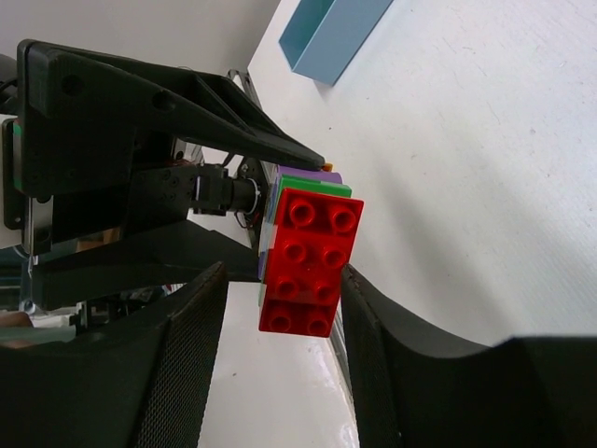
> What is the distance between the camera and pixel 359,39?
Roughly 47.3 cm from the viewpoint.
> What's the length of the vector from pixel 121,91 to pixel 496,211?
Approximately 31.5 cm.
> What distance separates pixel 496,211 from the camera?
It's 33.0 cm away.
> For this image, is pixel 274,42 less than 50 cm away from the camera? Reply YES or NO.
NO
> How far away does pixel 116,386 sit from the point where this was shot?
Looks like 6.2 cm.
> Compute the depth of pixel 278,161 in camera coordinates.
Approximately 17.5 cm.
